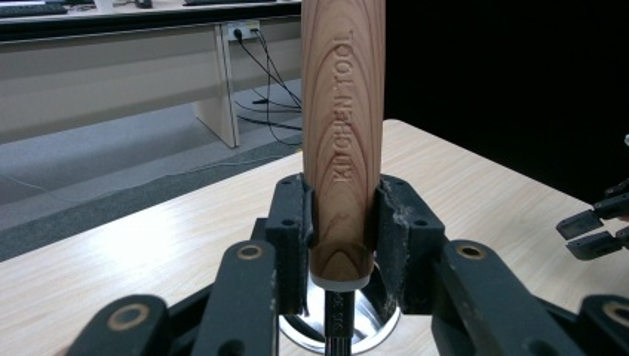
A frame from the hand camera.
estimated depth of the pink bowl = Not in this picture.
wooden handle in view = 1.
